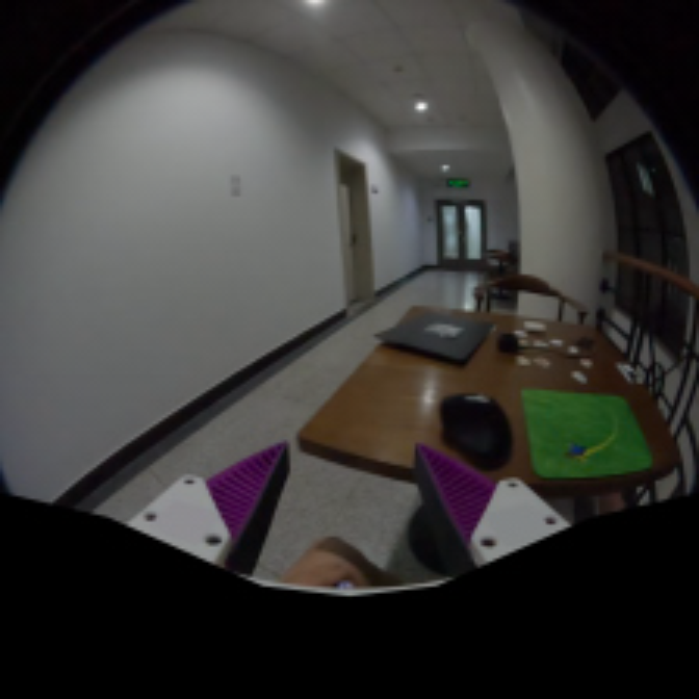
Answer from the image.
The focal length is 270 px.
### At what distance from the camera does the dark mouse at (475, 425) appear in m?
0.30 m

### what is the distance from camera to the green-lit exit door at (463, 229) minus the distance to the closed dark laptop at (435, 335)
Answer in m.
5.31 m

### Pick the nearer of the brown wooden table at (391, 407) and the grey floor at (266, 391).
the brown wooden table

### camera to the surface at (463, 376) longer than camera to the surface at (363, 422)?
yep

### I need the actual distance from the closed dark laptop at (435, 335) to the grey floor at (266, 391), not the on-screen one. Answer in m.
1.55 m

